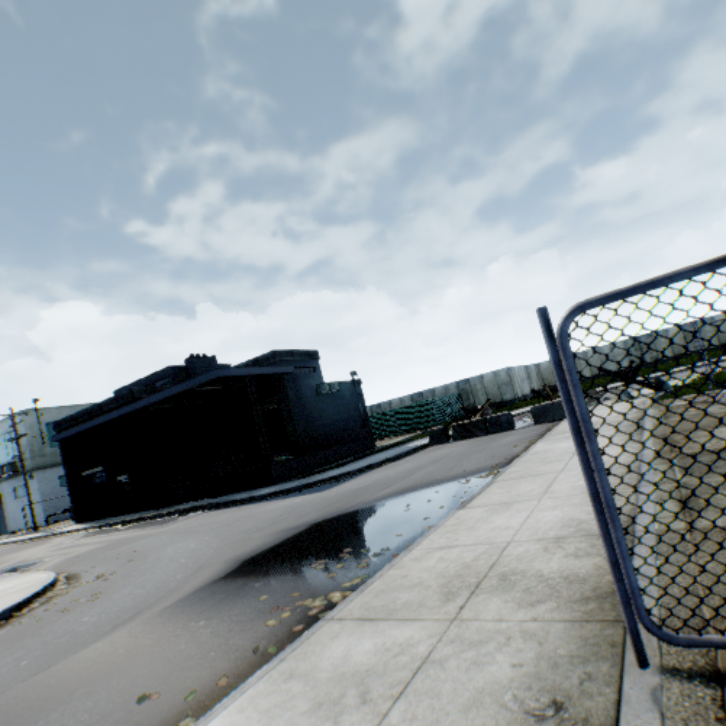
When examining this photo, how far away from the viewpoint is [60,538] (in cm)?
2581

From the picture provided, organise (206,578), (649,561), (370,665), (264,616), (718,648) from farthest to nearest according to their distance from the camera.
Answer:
(206,578) → (264,616) → (649,561) → (370,665) → (718,648)

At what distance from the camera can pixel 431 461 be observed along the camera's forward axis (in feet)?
55.8

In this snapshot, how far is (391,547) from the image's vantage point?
7.13 m

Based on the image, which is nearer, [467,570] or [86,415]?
[467,570]

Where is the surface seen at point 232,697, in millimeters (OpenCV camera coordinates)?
(-1003, 2615, 3443)

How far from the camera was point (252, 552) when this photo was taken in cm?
932

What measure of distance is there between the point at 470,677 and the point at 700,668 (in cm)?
133

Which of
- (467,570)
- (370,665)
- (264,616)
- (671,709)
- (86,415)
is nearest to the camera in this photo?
(671,709)

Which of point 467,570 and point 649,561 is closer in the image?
point 649,561

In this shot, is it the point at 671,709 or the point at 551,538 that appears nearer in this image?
the point at 671,709

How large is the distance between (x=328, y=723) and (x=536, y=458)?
8.87 m

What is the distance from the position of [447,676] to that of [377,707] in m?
0.51

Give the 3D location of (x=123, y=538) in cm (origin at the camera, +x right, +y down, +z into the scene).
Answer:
(-924, 696, 1780)

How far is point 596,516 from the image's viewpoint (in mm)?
2699

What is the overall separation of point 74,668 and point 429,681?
16.1ft

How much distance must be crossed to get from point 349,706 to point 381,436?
3701 centimetres

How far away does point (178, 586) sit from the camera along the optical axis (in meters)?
8.14

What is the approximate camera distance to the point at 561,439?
1256 cm

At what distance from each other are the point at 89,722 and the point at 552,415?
1940cm

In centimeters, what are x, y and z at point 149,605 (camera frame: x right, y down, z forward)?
(-346, 401, 741)

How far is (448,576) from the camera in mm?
4780

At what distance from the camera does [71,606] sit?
872cm
